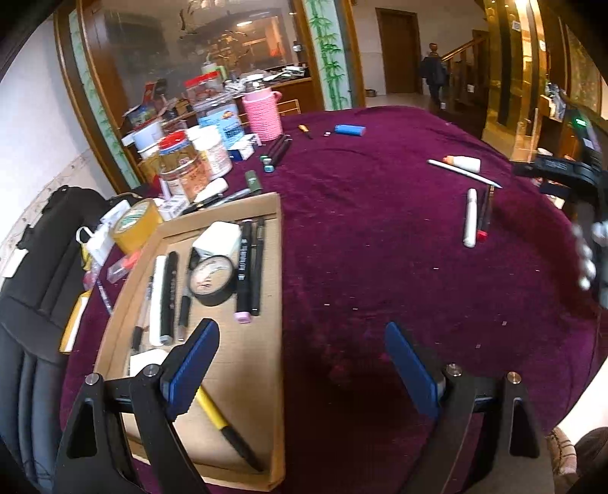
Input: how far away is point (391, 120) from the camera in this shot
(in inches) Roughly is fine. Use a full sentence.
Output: Relative to the camera, point (391, 120) sits at a depth of 22 in.
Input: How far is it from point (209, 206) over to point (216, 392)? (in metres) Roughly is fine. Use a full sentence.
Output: In the real scene, point (209, 206) and point (216, 392) are separated by 0.30 m, point to point.
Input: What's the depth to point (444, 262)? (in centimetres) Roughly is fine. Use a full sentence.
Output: Point (444, 262) has a depth from the camera of 22 cm.
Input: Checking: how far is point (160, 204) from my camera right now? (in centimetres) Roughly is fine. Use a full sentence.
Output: Relative to the camera, point (160, 204) sits at a depth of 41 cm.
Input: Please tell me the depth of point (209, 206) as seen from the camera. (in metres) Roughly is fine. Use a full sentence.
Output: The estimated depth of point (209, 206) from the camera is 0.37 m.
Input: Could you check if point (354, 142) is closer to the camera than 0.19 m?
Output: Nope
